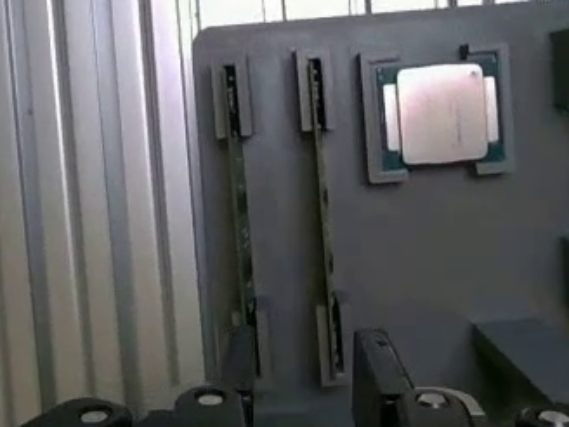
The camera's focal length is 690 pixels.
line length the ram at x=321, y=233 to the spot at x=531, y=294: 10.1 centimeters.
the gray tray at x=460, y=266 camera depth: 32.0 centimeters.
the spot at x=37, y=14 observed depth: 30.6 centimeters.
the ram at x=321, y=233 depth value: 31.5 centimeters.
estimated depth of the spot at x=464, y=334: 32.5 centimeters.
